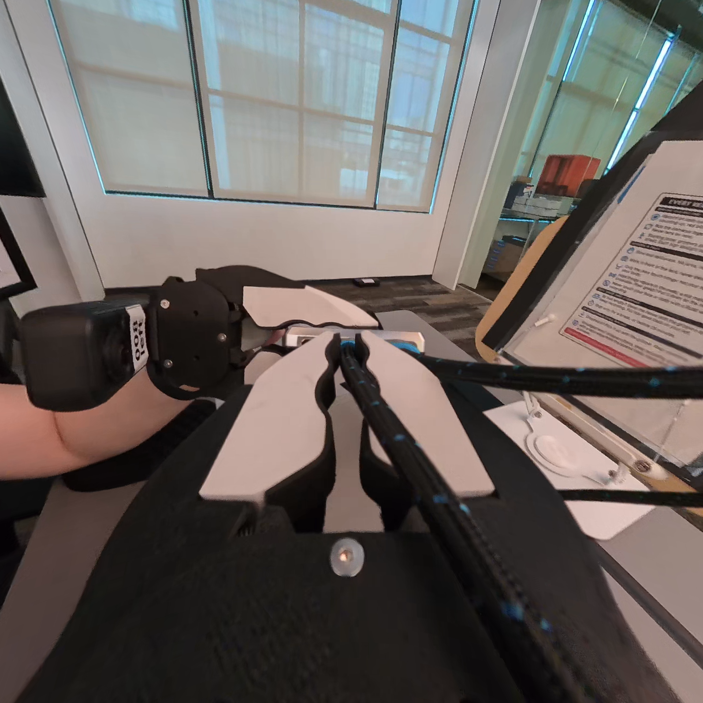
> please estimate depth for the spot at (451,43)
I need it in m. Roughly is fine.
2.61 metres
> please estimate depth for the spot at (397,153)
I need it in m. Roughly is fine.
2.90 metres
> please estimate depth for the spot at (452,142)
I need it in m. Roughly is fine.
2.99 metres
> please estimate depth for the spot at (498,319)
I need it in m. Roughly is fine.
0.46 metres
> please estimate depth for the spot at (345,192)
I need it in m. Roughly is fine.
2.87 metres
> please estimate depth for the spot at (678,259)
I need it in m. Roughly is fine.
0.31 metres
